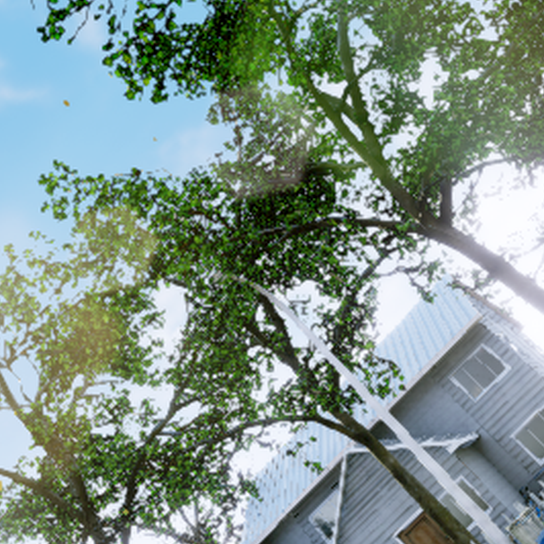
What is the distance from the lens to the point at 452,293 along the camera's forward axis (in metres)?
31.8

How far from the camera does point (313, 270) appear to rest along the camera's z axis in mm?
21927

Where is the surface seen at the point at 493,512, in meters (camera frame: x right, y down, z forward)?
(7.25, 7.99, 25.03)

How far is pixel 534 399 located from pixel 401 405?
508 cm

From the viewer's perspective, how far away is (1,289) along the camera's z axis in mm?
15318

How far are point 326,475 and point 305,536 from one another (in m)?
3.05

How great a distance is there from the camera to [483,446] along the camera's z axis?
28221mm

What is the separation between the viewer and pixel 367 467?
2712 centimetres

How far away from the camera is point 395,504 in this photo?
26503 millimetres

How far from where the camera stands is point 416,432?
29410mm

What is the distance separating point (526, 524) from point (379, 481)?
12536 millimetres

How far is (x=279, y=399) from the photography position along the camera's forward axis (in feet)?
64.0

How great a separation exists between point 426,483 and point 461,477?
1.28 m

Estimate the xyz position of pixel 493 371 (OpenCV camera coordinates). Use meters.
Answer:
(8.43, 3.66, 28.33)

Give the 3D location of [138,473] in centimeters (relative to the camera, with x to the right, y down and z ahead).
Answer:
(-418, 585, 1982)

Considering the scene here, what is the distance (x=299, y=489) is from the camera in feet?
102

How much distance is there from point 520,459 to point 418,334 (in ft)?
21.8
